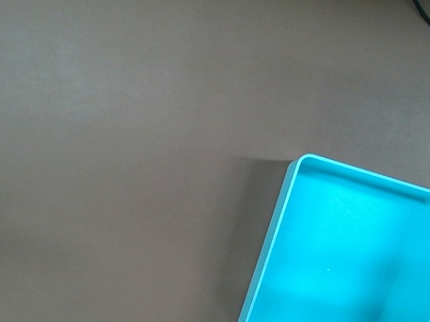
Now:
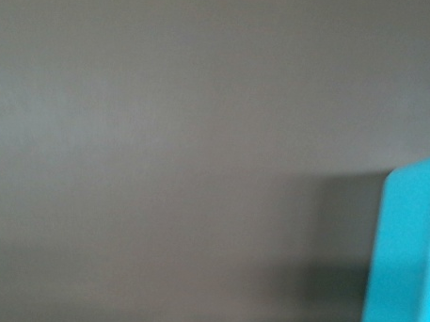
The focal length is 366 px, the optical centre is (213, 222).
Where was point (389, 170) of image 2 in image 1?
[289, 161]
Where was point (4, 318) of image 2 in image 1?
[69, 218]
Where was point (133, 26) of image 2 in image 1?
[158, 62]
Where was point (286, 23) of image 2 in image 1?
[244, 71]
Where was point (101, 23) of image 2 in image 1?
[140, 58]
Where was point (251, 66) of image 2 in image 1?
[222, 93]
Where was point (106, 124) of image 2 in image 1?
[138, 116]
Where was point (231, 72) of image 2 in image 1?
[210, 95]
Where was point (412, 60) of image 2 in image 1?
[310, 101]
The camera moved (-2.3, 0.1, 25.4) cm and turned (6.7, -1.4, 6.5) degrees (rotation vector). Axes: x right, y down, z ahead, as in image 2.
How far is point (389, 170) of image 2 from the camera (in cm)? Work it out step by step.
Same point in image 1: (289, 161)
Lens distortion: small
With the camera's turn undone = (289, 161) rotated by (-6.7, 1.4, -6.5) degrees = (292, 195)
Disparity in x = 292 - 389 = -97 px
Pixels from centre = 292 - 213 = 79 px
Depth = (focal length × move right - pixels from centre × move ahead) / disparity = (366 × (-2.3) - 79 × 25.4) / (-97) = (-841.8 - 2006.6) / (-97) = -2848.4 / (-97) = 29.4 cm
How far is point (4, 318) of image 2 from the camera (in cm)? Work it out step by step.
Same point in image 1: (69, 218)
Lens distortion: small
With the camera's turn undone = (69, 218) rotated by (-6.7, 1.4, -6.5) degrees = (81, 277)
Disparity in x = 81 - 4 = 77 px
Pixels from centre = 81 - 213 = -132 px
Depth = (focal length × move right - pixels from centre × move ahead) / disparity = (366 × (-2.3) - (-132) × 25.4) / 77 = (-841.8 - (-3352.8)) / 77 = 2511 / 77 = 32.6 cm
